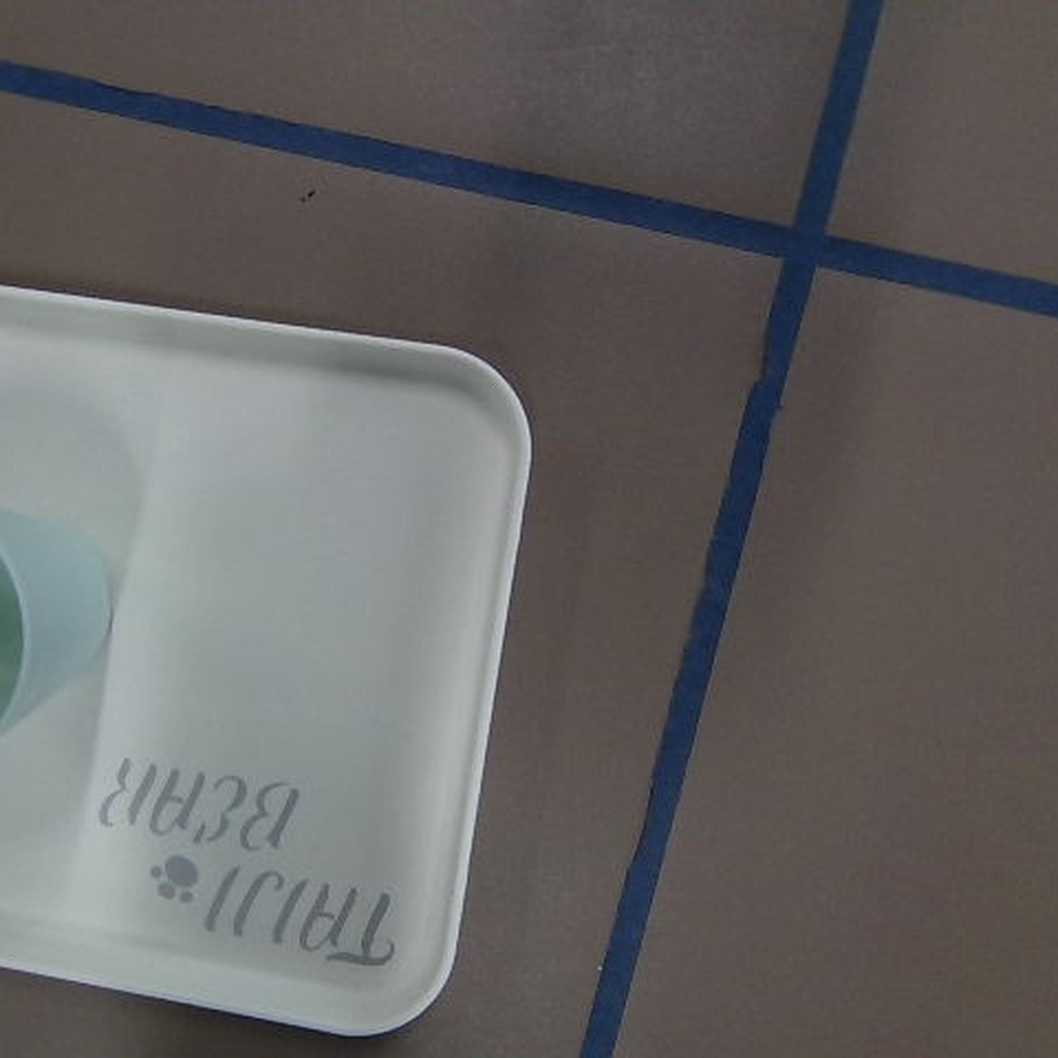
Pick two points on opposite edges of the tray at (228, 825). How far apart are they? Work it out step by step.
Physical size ~ 22.3 cm
Opposite edges: (28, 970), (119, 306)
Size in pixels = sqrt((119 - 28)**2 + (970 - 306)**2) = 670 px
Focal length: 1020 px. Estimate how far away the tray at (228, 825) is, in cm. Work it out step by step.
Distance = focal length * physical size / size in pixels = 1020 * 22.3 / 670 = 33.9 cm
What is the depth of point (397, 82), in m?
0.332
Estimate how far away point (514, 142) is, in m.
0.329
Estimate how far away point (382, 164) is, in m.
0.332
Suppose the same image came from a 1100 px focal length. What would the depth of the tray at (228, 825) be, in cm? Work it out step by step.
Distance = focal length * physical size / size in pixels = 1100 * 22.3 / 670 = 36.6 cm
